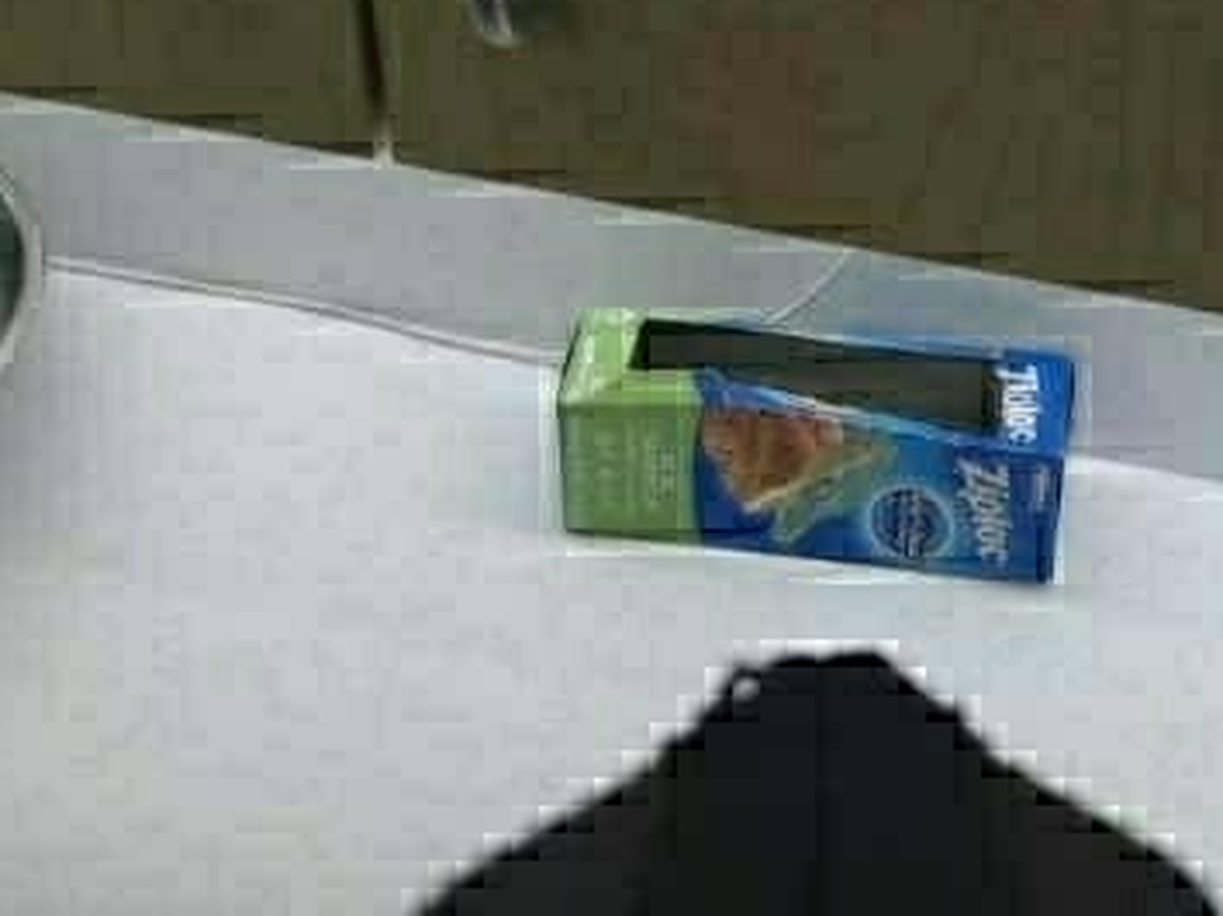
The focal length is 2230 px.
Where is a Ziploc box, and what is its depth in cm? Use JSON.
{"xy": [727, 433], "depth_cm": 74.4}
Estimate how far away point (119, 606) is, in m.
0.742
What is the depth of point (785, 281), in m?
0.772
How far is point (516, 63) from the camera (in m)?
0.391
